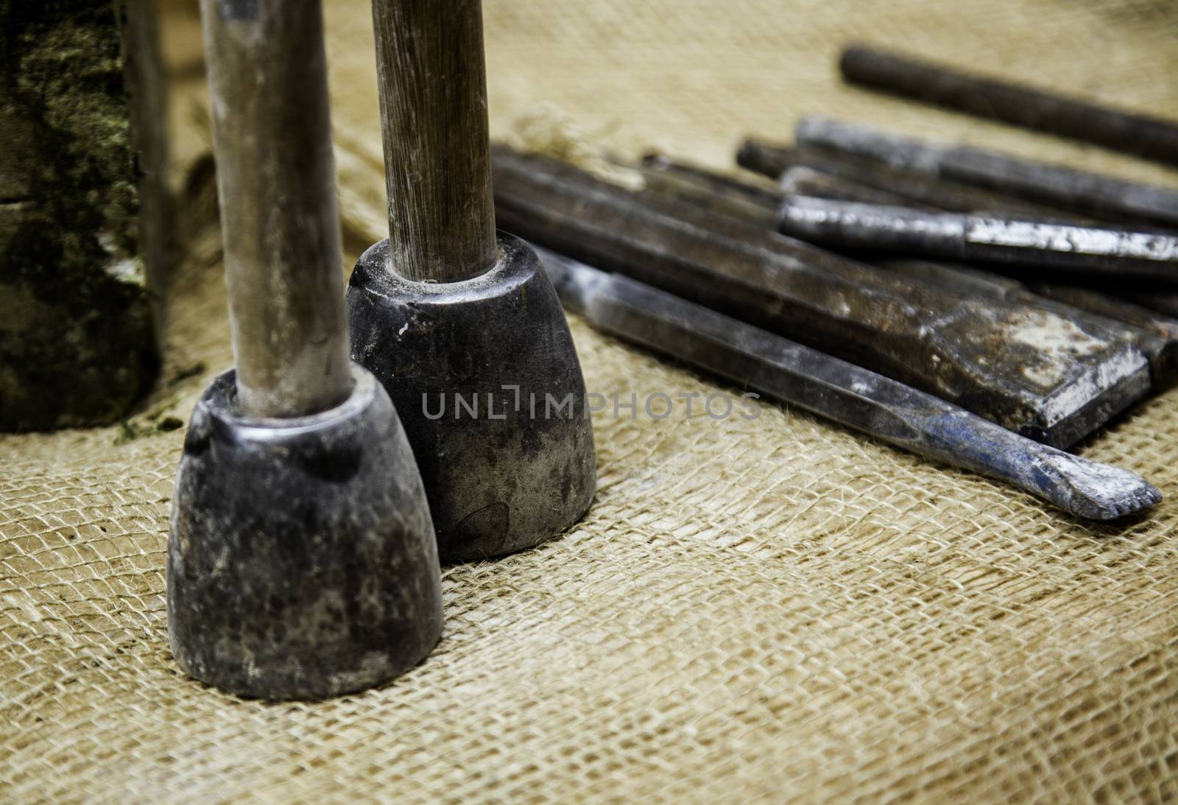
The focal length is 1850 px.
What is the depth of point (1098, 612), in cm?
43.5
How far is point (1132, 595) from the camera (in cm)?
44.1
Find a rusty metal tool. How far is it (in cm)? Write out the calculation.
Position in the image: (833, 303)
Endpoints: (498, 185), (1130, 402)
Size in pixels = √((1130 - 498)² + (402 - 185)²) = 668 px
Real size ≈ 18.9 cm
Distance = focal length × real size / size in pixels = 1850 × 18.9 / 668 = 52.3 cm
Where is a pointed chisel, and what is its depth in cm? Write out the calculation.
Position in the image: (844, 390)
Endpoints: (537, 249), (1154, 504)
Size in pixels = √((1154 - 537)² + (504 - 249)²) = 668 px
Real size ≈ 18.1 cm
Distance = focal length × real size / size in pixels = 1850 × 18.1 / 668 = 50.1 cm
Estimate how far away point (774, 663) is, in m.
0.420
